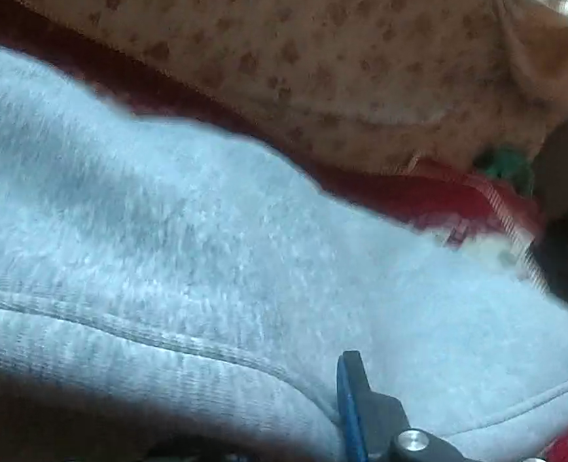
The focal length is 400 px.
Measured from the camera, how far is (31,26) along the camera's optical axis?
1.163 feet

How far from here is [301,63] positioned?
527 millimetres

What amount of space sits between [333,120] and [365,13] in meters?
0.19

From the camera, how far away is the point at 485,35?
0.62 m

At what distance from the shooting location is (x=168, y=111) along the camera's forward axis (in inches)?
17.04

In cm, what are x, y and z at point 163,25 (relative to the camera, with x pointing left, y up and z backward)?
(14.8, 25.3, -43.4)

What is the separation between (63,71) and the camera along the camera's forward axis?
35.6 cm

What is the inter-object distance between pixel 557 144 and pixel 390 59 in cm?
71.7

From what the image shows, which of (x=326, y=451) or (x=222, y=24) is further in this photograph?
(x=222, y=24)

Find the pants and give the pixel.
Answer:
(57, 211)

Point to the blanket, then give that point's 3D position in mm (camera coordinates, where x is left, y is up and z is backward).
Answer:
(410,198), at (-192, 51, -592)

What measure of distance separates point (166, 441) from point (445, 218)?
21.79 inches

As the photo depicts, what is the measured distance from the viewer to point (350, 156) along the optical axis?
60.2cm

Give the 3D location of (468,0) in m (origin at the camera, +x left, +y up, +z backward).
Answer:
(-0.319, 0.416, -0.576)

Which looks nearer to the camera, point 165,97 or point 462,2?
point 165,97

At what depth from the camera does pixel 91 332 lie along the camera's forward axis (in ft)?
0.27

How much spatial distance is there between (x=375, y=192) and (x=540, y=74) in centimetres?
42.1

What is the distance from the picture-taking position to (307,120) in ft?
1.82
